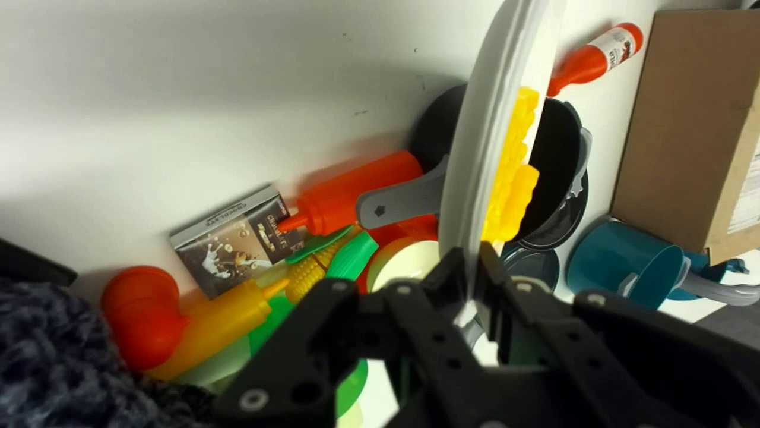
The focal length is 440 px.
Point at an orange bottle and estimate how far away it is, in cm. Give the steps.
Location: (618, 43)
Opposite edges: (583, 46), (602, 75)
Apparent span = √((602 - 583)² + (75 - 46)²) = 35 px
Actual span ≈ 3.1 cm
Depth = focal length × actual span / apparent span = 440 × 3.1 / 35 = 39.0 cm
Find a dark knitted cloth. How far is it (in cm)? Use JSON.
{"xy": [69, 387], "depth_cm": 16.4}
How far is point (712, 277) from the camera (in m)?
0.637
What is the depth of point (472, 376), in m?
0.083
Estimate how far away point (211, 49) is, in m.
0.258
